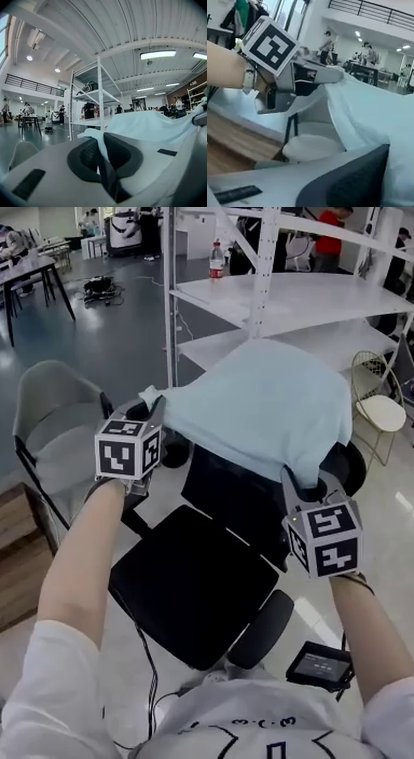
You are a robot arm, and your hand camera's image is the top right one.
Input: Guess how far the point at [393, 40] is from the lens. Give it in metres. A rough figure will do.
Output: 5.8 metres.
Input: Please report the distance between the lens and the point at [271, 10]. Give it in metres. A rough figure will do.
Output: 4.3 metres.
Input: Which is at less depth: the point at [413, 2] or the point at [260, 70]?
Output: The point at [260, 70].
